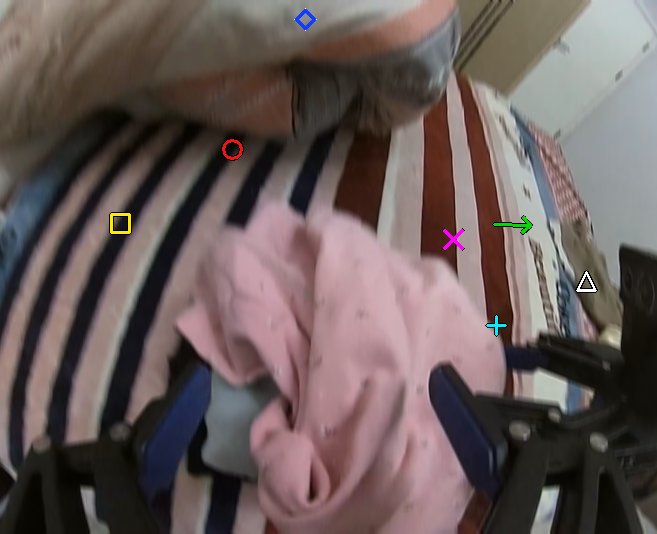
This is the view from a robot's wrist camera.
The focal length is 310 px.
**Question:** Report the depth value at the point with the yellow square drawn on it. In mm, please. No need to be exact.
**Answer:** around 348 mm

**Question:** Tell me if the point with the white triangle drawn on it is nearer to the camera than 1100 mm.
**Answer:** yes

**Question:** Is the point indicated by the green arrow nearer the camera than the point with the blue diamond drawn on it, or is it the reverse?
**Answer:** the point with the blue diamond drawn on it

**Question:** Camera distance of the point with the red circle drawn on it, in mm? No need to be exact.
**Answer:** around 465 mm

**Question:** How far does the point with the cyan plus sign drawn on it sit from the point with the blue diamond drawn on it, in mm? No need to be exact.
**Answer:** around 516 mm

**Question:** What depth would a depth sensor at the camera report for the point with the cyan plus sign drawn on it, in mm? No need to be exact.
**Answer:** around 474 mm

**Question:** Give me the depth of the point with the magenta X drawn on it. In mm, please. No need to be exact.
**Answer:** around 532 mm

